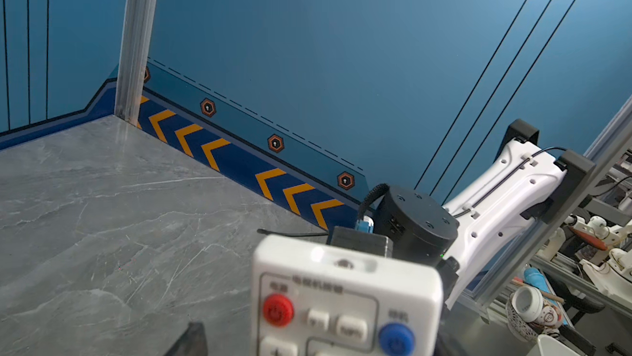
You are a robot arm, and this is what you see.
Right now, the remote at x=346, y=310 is 0.021m from the gripper tips.
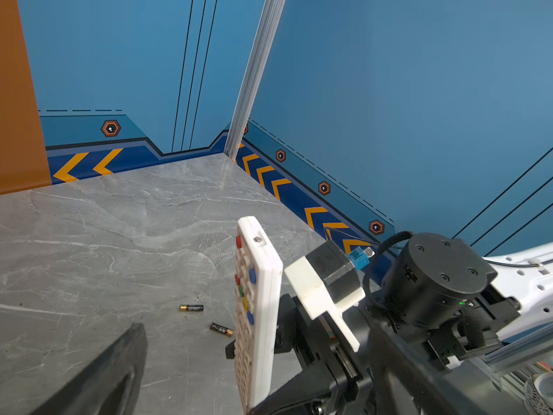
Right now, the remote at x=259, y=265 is 0.036m from the gripper tips.
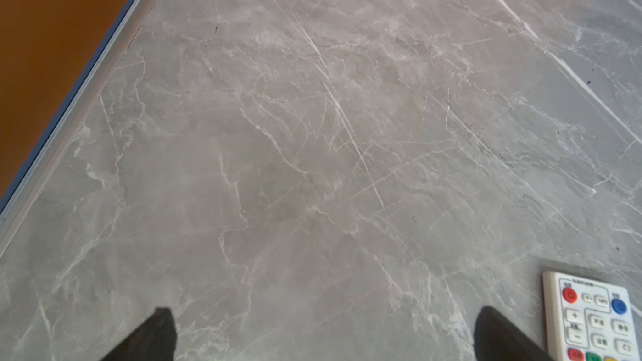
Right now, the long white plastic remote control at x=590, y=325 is 0.208m from the gripper tips.
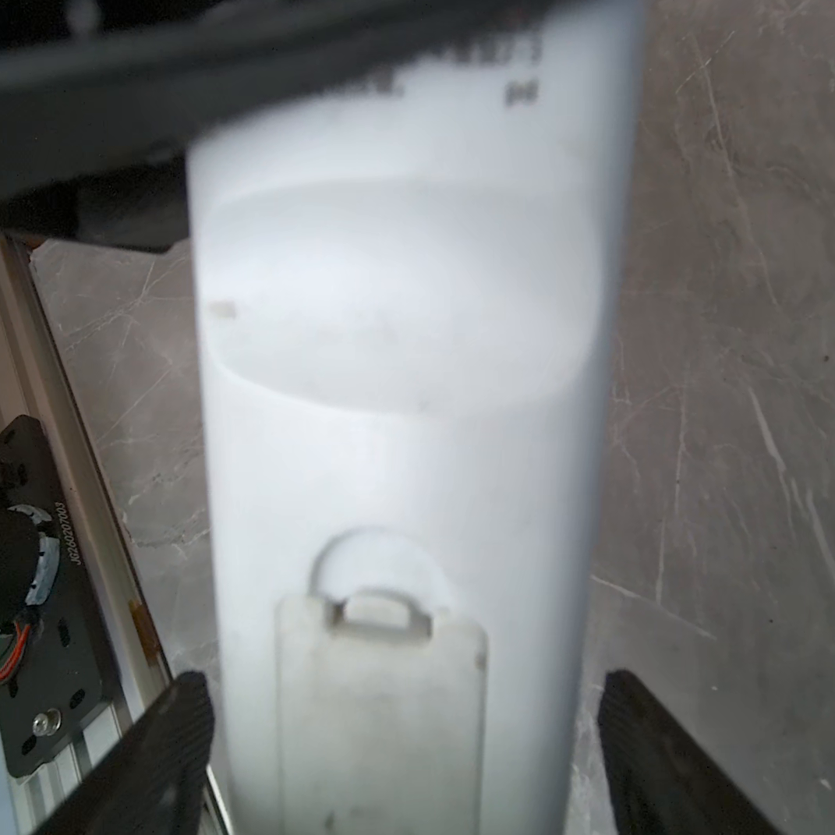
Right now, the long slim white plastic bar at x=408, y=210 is 0.080m from the gripper tips.
